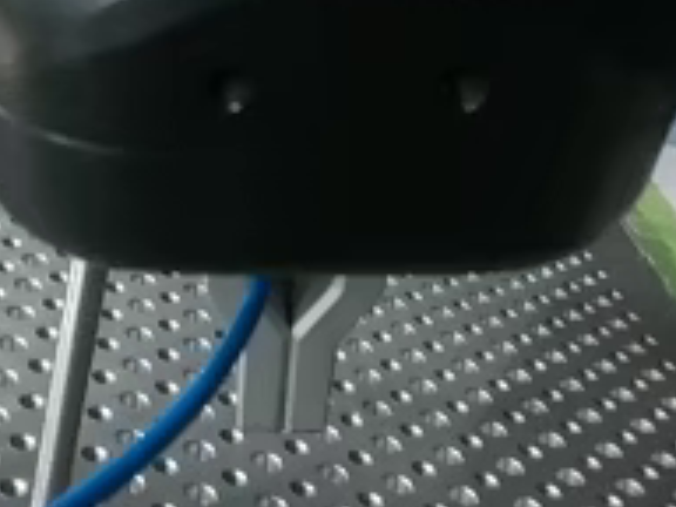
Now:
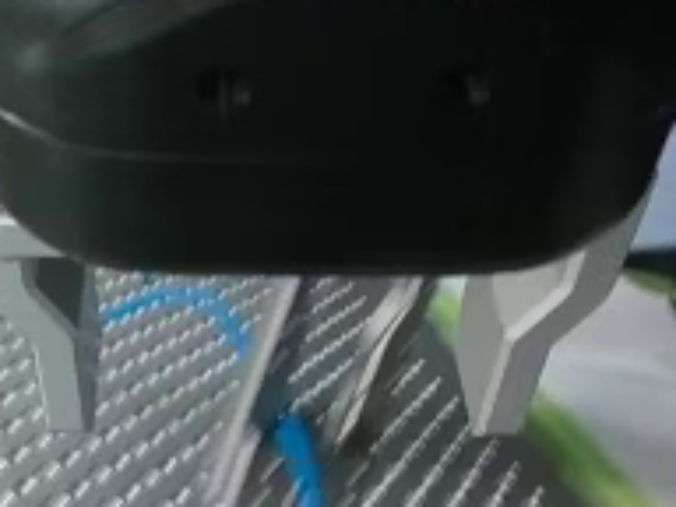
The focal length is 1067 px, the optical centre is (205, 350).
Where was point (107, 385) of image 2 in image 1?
hidden
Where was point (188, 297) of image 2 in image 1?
hidden
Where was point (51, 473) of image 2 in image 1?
hidden
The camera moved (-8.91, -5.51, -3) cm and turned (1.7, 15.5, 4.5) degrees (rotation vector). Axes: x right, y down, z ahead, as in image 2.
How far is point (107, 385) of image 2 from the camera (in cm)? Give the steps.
In image 1: hidden, so can't triangulate
Depth ≈ 46.8 cm
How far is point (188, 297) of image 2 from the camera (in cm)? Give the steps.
In image 1: hidden, so can't triangulate
Depth ≈ 58.1 cm
